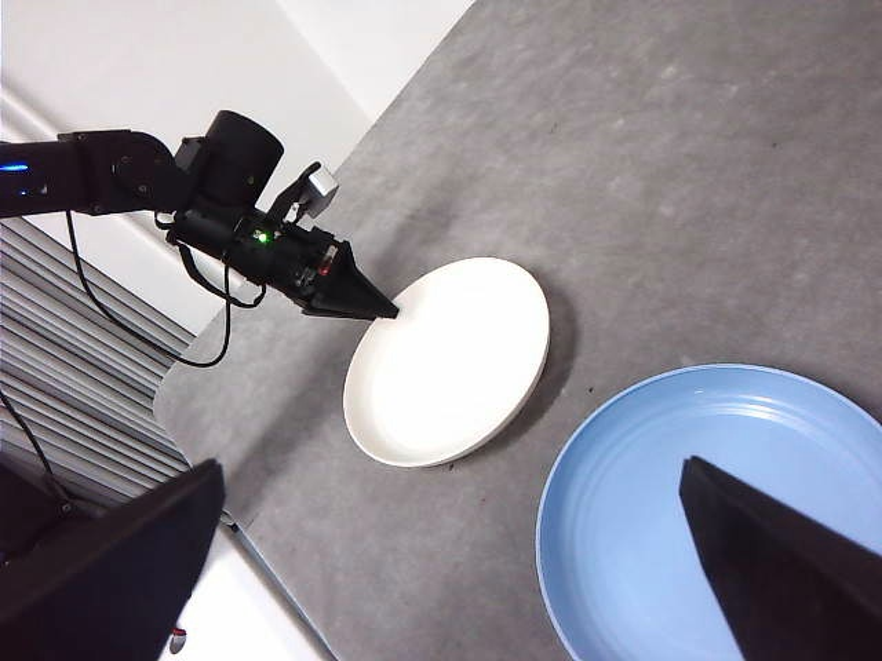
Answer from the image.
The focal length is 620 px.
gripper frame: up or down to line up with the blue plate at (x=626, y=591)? down
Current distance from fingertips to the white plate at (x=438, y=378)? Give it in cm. approximately 40.7cm
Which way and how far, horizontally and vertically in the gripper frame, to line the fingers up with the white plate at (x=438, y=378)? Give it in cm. left by 1.1cm, then down by 15.9cm
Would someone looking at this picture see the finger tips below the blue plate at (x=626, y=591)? no
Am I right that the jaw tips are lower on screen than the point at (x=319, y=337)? yes
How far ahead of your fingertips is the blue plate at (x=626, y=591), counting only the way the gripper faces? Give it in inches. approximately 6.7in
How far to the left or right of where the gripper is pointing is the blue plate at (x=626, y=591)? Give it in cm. right by 9.7cm
